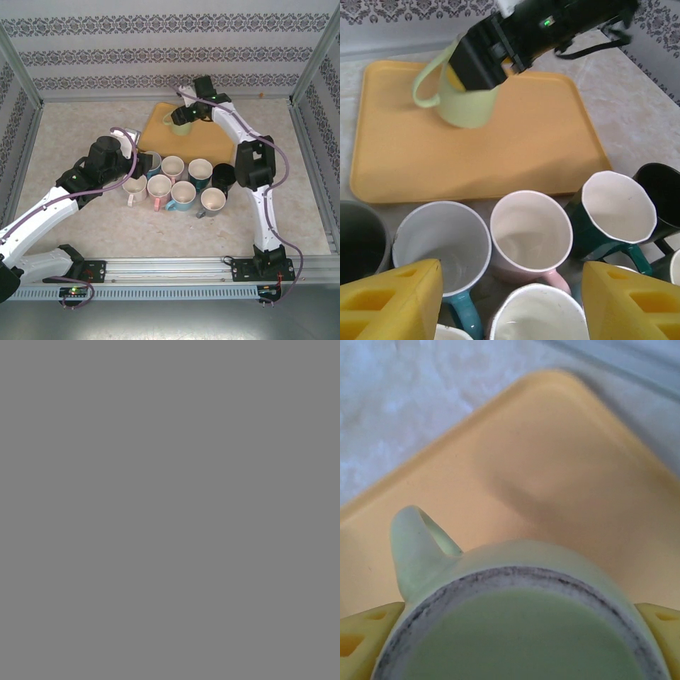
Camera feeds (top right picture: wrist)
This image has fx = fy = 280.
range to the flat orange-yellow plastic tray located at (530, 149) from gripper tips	36 cm
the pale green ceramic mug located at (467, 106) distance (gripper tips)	30 cm
